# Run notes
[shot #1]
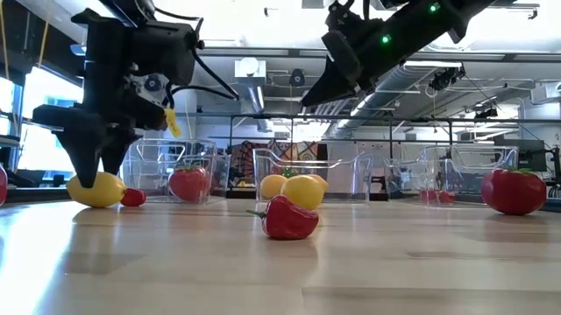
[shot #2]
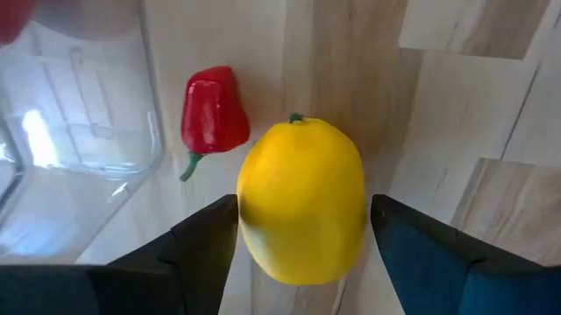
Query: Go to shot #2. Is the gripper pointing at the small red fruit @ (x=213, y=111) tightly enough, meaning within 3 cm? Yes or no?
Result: no
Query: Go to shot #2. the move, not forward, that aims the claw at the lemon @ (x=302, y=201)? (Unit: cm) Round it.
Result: left: 0 cm, then up: 1 cm
